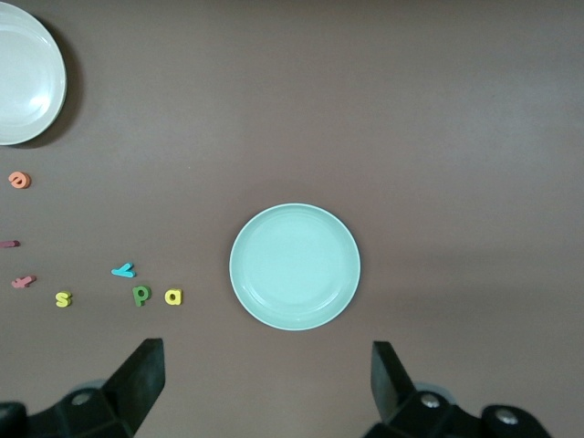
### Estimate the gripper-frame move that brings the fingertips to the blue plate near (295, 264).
Right by 16 millimetres, down by 54 millimetres, forward by 390 millimetres

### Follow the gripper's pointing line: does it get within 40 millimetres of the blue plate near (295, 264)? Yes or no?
No

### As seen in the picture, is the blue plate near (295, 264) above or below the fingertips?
Above

